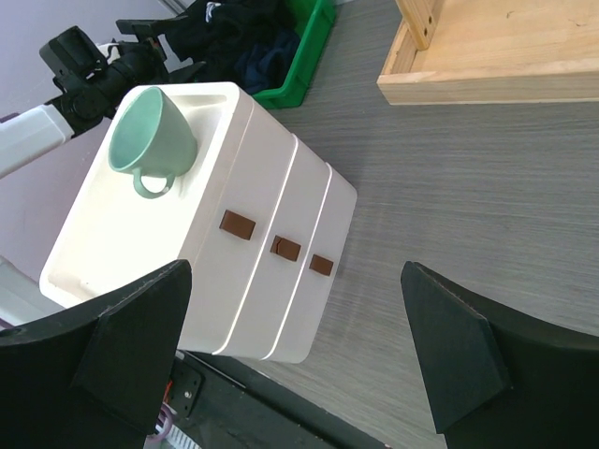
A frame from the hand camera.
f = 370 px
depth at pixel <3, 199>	0.687 metres
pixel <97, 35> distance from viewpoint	0.773 metres
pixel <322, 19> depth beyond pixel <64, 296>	0.308 metres
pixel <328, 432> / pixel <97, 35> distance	0.873 metres
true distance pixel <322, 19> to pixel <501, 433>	0.751 metres
